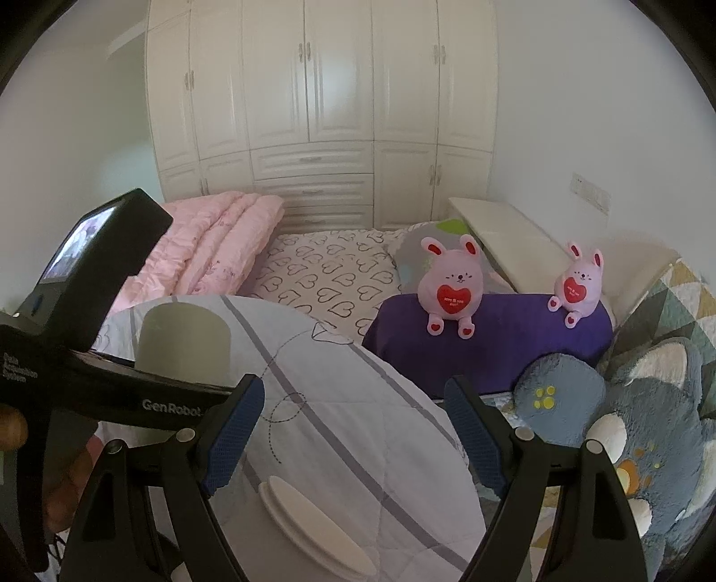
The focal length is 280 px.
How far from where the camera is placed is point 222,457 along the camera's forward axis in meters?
0.069

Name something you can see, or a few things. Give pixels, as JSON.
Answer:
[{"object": "grey plush toy", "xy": [627, 425]}]

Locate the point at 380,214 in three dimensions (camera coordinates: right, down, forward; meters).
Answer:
(0.183, -0.622, 1.773)

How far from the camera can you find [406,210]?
68.74 inches

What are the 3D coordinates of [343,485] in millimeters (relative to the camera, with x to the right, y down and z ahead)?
(-6, 113, 149)

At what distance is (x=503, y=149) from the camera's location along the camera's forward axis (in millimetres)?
1283

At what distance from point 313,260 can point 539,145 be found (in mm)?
1250

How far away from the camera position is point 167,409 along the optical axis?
0.088 m

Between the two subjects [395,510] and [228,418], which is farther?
[395,510]

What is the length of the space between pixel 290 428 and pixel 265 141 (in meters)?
1.790

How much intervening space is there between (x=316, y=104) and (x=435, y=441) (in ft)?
5.812

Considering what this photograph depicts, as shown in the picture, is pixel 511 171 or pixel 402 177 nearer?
pixel 511 171

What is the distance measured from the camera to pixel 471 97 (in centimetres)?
121.5

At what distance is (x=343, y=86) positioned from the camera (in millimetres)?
1250

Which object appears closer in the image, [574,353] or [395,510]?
[395,510]

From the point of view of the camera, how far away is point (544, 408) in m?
0.414

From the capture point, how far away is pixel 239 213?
1.137 meters

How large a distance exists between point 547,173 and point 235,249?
54.77 inches
